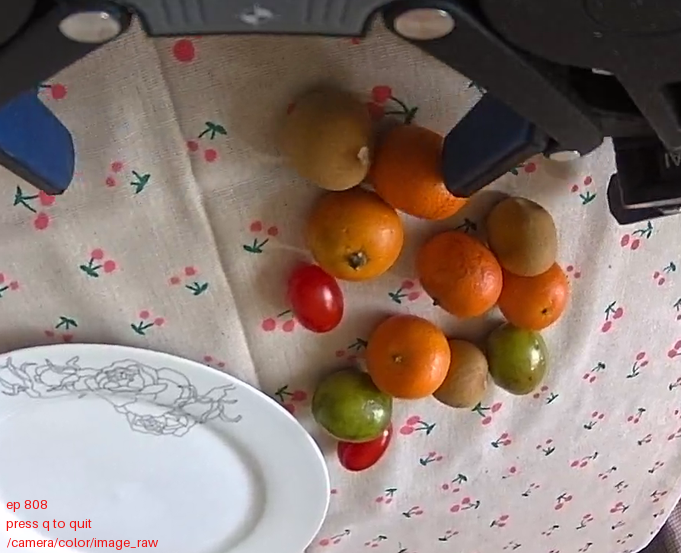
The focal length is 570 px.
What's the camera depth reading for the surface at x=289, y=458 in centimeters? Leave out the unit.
24.0

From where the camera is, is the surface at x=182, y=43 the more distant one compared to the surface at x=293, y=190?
nope

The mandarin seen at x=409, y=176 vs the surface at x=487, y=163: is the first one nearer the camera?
nope

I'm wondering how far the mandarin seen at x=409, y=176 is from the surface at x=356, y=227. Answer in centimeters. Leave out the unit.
2.5

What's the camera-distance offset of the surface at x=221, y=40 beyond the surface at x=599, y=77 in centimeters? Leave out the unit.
6.9

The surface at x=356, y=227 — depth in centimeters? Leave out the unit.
17.8

